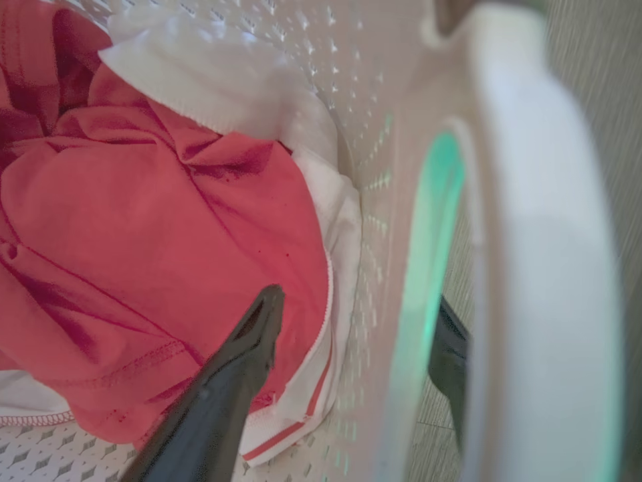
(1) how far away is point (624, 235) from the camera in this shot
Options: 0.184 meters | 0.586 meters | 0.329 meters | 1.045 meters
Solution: 0.184 meters
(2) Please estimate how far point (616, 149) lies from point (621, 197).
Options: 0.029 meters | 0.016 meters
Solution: 0.029 meters
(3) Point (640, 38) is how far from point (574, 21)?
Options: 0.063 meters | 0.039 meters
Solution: 0.039 meters
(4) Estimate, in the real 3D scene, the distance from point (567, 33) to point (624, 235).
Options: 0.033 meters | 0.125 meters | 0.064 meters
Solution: 0.125 meters
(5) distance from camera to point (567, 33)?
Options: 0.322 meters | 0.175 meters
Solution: 0.175 meters
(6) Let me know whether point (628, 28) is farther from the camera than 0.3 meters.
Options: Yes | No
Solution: No
